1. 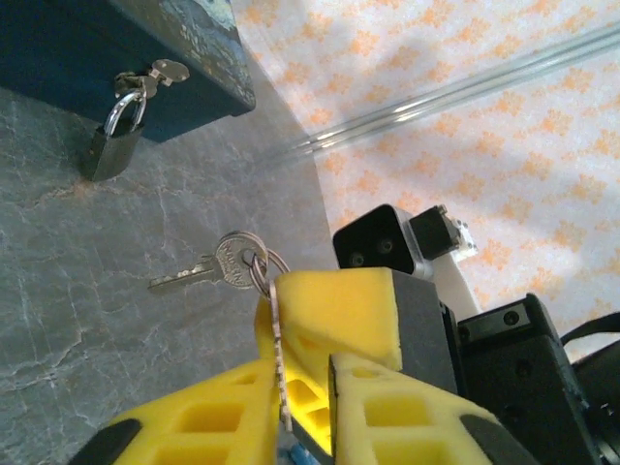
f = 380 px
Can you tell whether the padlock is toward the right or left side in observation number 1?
Left.

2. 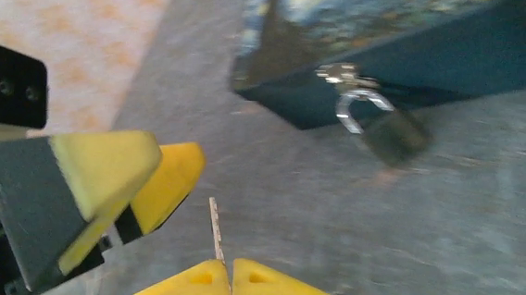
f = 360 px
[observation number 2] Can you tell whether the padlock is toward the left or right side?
Right.

